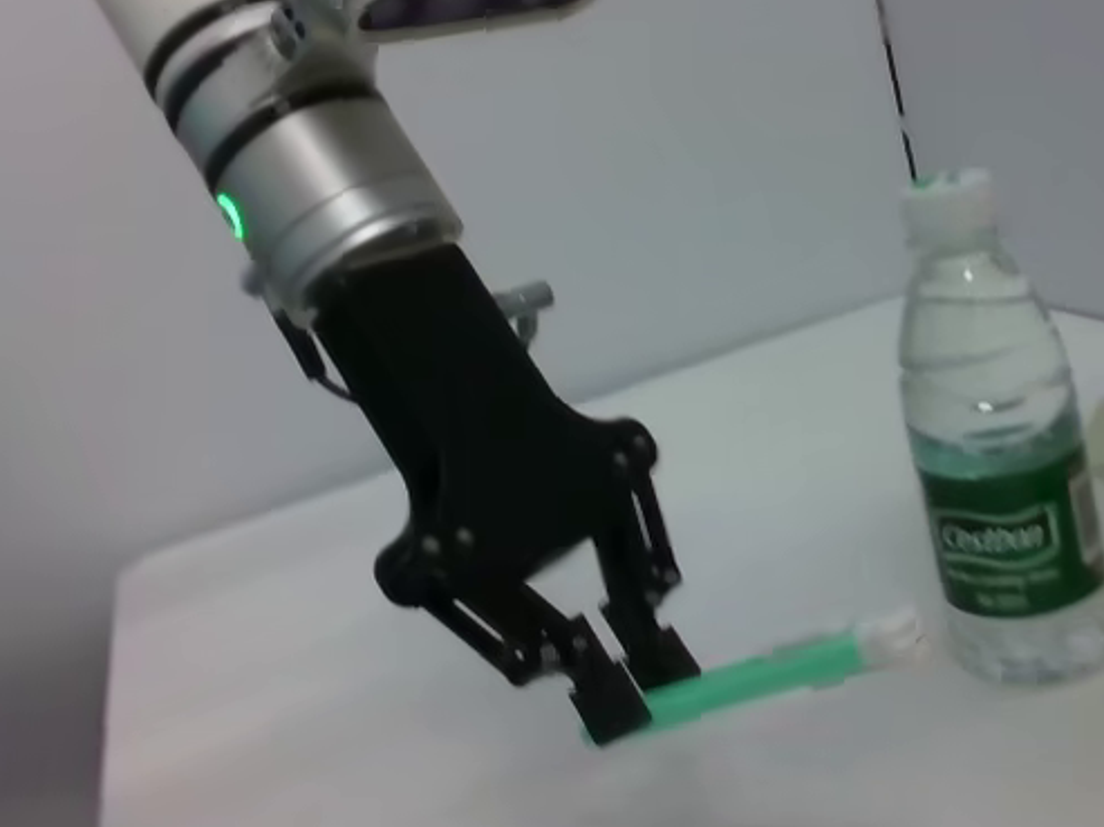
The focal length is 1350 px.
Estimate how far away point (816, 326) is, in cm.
99.6
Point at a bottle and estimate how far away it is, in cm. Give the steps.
Location: (986, 386)
Endpoints: (947, 173), (1042, 682)
Size in the image = √((1042 - 947)² + (682 - 173)²) = 518 px
Physical size ≈ 18.0 cm
Depth = focal length · physical size / size in the image = 1350 · 18.0 / 518 = 46.9 cm
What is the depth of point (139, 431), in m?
0.849
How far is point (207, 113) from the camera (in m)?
0.391
